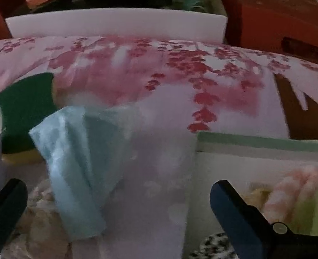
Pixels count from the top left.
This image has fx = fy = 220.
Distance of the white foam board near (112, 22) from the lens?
32.0 cm
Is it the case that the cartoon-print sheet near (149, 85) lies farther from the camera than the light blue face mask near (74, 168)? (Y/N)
Y
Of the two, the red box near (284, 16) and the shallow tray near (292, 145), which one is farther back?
The red box
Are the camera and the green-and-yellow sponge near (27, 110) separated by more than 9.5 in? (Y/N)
N
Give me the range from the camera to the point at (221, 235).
12.5 cm
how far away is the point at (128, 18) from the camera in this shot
31.4 cm
